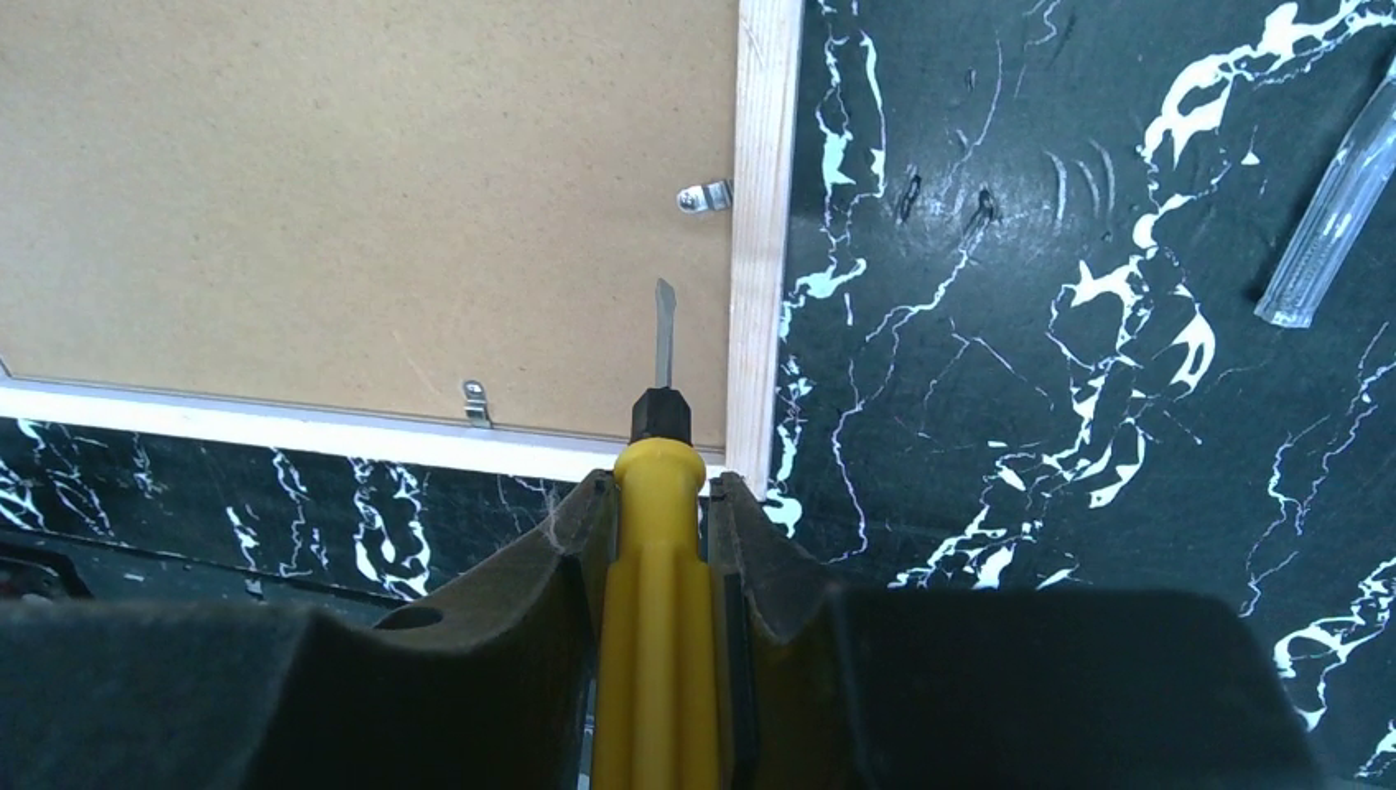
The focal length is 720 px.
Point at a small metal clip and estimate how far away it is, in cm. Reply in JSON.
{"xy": [710, 196], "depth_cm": 20.7}
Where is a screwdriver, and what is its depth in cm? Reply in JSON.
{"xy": [656, 675], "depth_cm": 10.6}
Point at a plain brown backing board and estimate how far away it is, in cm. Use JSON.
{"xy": [341, 214], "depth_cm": 23.0}
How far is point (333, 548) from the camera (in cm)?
34.5
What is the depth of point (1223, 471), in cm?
24.0
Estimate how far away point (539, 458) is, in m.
0.266
